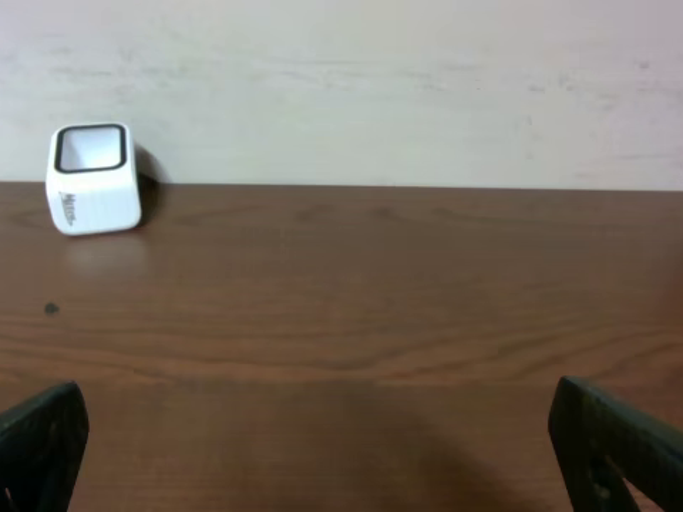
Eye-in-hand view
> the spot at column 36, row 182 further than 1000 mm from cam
nope
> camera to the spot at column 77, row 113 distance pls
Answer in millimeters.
540 mm
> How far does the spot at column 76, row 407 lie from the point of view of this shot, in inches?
3.4 in
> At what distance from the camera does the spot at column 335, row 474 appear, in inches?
10.2 in
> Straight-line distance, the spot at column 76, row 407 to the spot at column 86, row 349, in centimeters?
28.6 cm
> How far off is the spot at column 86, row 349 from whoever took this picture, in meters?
0.332 m
